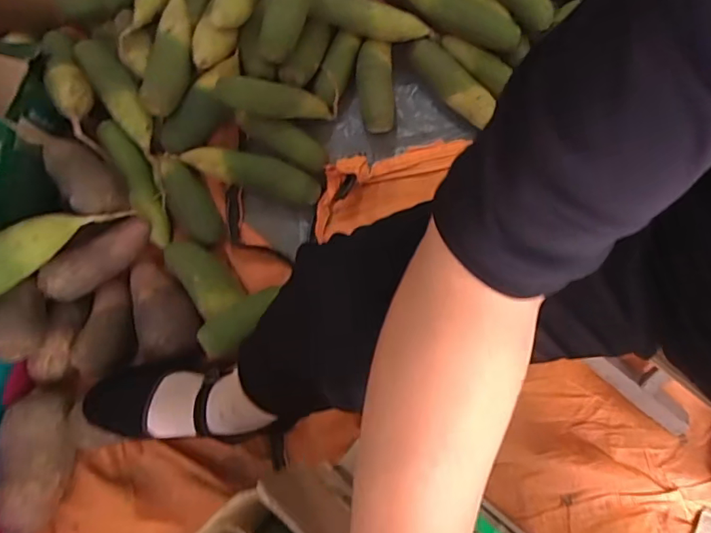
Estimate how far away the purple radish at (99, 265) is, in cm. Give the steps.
Edges: (41, 292), (146, 225)
Actual span ≈ 16.8 cm
Span in pixels = √((146 - 41)² + (292 - 225)²) = 125 px
Focal length ≈ 490 px
Depth = focal length · actual span / span in pixels = 490 · 16.8 / 125 = 65.9 cm
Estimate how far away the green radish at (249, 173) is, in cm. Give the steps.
Edges: (182, 153), (319, 196)
Actual span ≈ 22.2 cm
Span in pixels = √((319 - 182)² + (196 - 153)²) = 144 px
Depth = focal length · actual span / span in pixels = 490 · 22.2 / 144 = 75.5 cm
